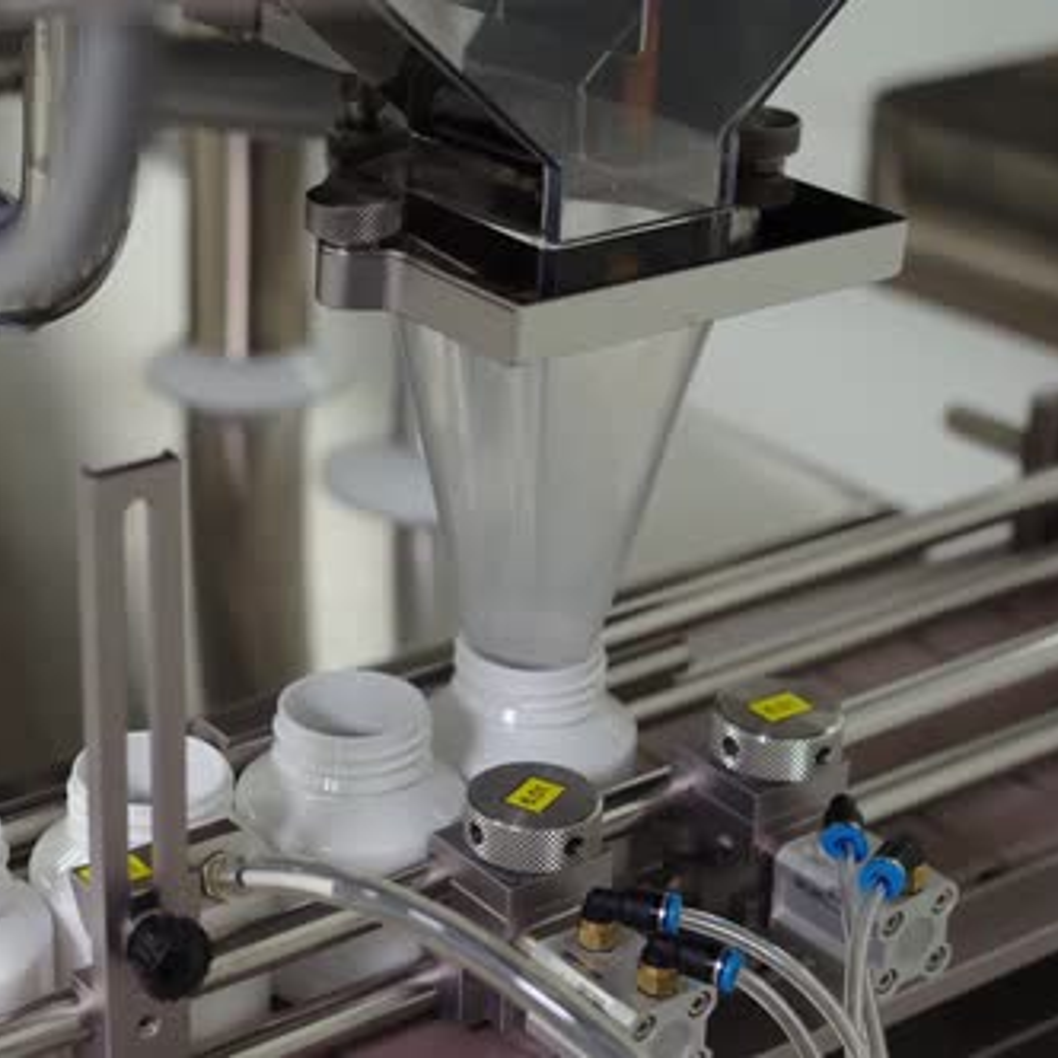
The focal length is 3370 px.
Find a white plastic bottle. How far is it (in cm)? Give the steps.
Location: (348, 801)
Edges: (342, 986), (355, 670)
Span in pixels = √((355 − 342)² + (986 − 670)²) = 316 px
Real span ≈ 6.6 cm
Depth = focal length × real span / span in pixels = 3370 × 6.6 / 316 = 70.4 cm
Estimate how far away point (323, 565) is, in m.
1.008
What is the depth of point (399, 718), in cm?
71.4
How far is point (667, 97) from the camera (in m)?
0.667
